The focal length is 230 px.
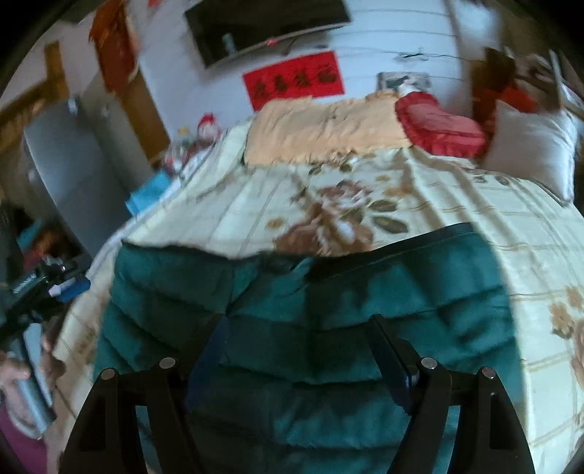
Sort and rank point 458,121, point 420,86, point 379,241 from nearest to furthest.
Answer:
point 379,241
point 458,121
point 420,86

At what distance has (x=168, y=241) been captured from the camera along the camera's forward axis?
1.723ft

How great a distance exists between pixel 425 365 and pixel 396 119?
2.957ft

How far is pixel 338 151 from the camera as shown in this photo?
0.739 metres

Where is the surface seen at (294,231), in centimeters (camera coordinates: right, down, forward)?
(0.0, -4.9, 39.9)

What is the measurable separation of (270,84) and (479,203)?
1078 mm

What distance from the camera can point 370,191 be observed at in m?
0.435

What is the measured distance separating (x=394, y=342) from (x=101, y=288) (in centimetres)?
72.0

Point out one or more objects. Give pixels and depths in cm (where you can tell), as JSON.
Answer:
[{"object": "red cushion", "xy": [438, 127], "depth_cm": 56.4}, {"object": "dark screen", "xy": [263, 26]}, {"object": "red banner", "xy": [295, 80], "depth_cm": 84.9}, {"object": "white pillow", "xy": [533, 149]}, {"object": "peach fringed blanket", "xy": [321, 131], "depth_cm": 74.7}]

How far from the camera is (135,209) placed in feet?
3.054

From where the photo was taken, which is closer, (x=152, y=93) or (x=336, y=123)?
(x=336, y=123)

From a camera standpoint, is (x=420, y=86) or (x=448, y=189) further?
(x=420, y=86)

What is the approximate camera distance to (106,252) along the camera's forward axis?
577mm

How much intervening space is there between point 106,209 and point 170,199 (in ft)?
3.369

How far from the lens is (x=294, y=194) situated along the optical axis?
49.7cm

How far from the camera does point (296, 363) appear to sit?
0.171m

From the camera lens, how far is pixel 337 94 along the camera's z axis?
2.824ft

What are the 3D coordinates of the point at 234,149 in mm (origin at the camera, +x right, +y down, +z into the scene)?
(-261, -481, 880)
